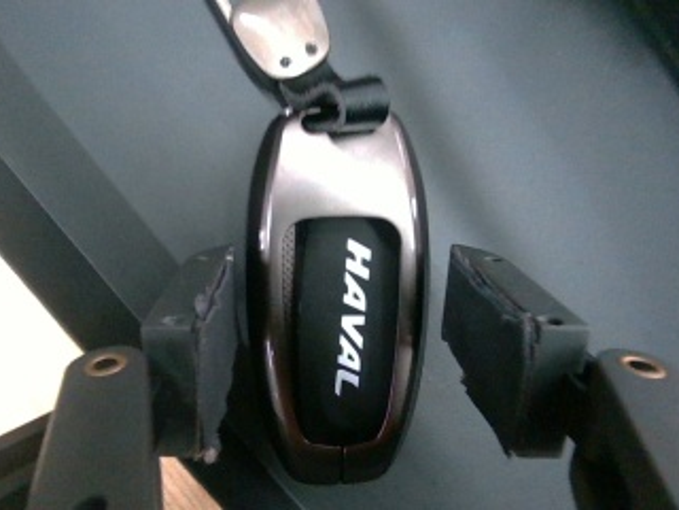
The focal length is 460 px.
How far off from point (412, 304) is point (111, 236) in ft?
0.25

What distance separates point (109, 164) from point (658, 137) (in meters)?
0.14

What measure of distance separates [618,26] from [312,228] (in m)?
0.10

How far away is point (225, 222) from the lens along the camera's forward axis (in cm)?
11.5

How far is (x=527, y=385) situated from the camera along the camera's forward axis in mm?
70

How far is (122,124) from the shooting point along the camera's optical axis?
10.9cm

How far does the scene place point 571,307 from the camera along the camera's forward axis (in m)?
0.13

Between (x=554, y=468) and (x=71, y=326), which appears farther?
(x=554, y=468)

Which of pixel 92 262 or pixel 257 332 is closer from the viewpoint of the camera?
pixel 257 332

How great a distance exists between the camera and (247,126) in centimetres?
11.4

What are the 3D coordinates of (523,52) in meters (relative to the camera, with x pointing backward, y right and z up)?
(-0.123, 0.047, 0.052)

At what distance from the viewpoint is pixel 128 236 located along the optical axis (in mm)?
111

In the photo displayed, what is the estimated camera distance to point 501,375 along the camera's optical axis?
2.99 inches

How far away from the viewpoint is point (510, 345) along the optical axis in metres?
0.07

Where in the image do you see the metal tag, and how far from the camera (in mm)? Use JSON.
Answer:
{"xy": [279, 32], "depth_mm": 111}

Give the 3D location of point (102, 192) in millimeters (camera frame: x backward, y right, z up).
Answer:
(-110, -59, 16)

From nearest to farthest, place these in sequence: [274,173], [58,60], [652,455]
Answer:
[652,455]
[274,173]
[58,60]

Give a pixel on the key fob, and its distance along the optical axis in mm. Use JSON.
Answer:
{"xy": [338, 287], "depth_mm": 85}

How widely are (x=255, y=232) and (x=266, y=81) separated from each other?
48 mm
